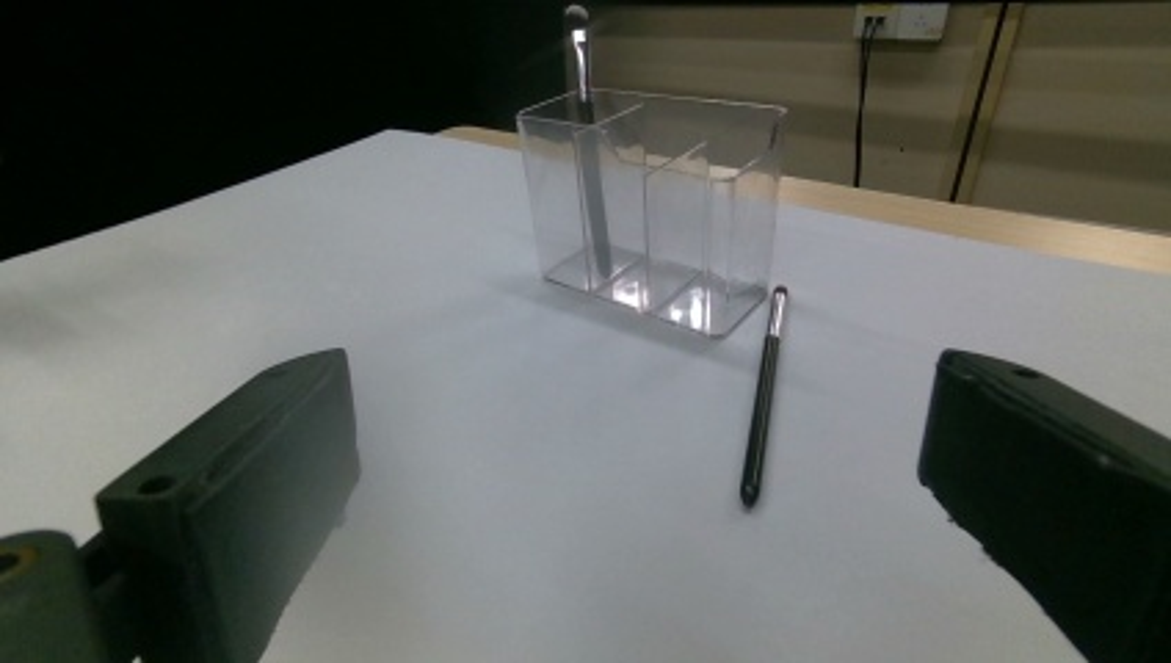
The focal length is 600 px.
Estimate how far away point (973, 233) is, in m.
0.412
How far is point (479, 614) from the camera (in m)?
0.195
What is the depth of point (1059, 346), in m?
0.274
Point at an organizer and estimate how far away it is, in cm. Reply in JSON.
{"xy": [644, 183], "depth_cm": 27.8}
